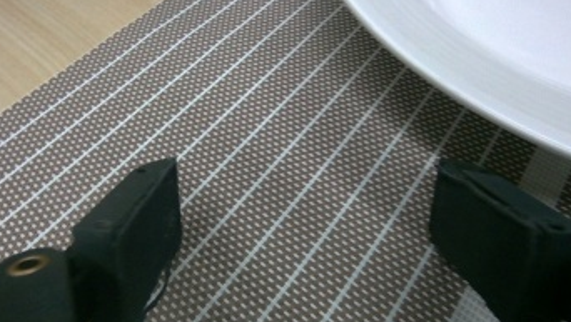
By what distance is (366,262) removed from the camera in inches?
3.98

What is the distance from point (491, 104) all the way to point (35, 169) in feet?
0.431

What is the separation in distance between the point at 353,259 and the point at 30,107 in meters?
0.121

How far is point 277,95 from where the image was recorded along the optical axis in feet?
0.425

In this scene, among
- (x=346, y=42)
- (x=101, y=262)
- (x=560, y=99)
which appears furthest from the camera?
(x=346, y=42)

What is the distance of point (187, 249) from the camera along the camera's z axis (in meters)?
0.102

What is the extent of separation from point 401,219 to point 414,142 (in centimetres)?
2.8

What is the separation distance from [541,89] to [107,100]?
0.446 feet

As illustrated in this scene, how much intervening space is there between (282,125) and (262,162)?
0.016 m

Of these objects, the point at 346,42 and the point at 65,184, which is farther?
the point at 346,42

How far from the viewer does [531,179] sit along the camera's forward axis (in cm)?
11.5

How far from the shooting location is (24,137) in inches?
4.69

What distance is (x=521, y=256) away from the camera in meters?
0.063

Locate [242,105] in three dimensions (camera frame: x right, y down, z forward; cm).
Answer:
(-1.5, -1.9, 12.7)

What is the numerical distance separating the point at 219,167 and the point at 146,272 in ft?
0.165

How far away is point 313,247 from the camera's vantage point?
0.338 ft

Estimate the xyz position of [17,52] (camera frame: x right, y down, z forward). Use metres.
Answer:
(-0.107, -0.043, 0.139)

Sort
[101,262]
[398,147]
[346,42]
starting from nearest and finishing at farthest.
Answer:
1. [101,262]
2. [398,147]
3. [346,42]

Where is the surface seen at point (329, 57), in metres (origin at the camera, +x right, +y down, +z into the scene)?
(0.017, -0.040, 0.139)

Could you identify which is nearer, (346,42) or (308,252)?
(308,252)

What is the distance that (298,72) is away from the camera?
0.443 feet

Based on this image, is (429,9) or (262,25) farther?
(262,25)

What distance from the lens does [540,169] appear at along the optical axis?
0.116m
